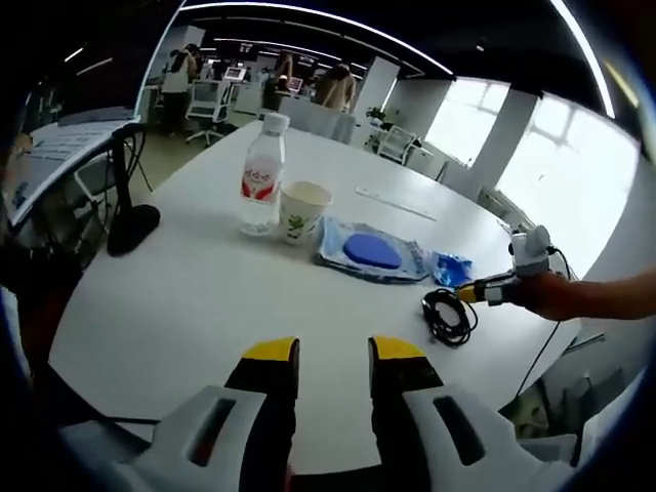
Q1. Ignore everything else; how wide is the paper cup?
1: 86 millimetres
2: 60 millimetres
A1. 2

